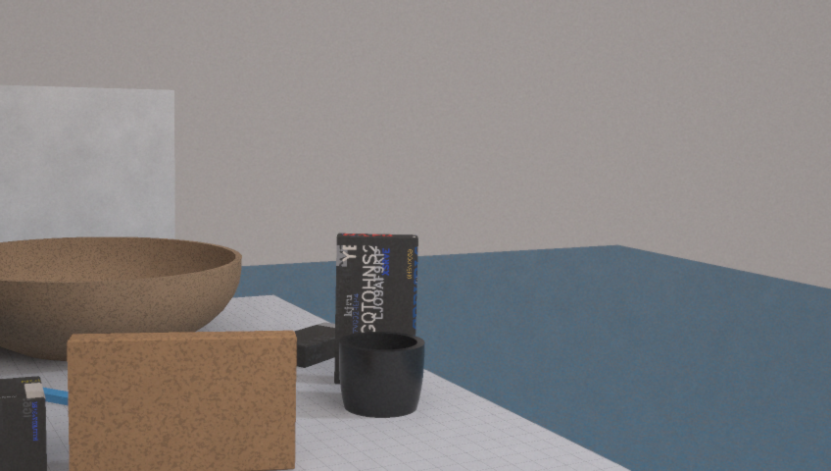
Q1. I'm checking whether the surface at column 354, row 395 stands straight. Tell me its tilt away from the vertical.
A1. 8°

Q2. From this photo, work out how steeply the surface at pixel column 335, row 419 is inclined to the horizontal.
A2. 0°

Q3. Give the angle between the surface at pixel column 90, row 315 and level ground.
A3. 69°

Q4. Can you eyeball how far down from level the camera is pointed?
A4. 7°

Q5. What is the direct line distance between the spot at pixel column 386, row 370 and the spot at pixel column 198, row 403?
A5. 11.3 cm

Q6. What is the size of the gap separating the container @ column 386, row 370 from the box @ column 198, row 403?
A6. 6.9 cm

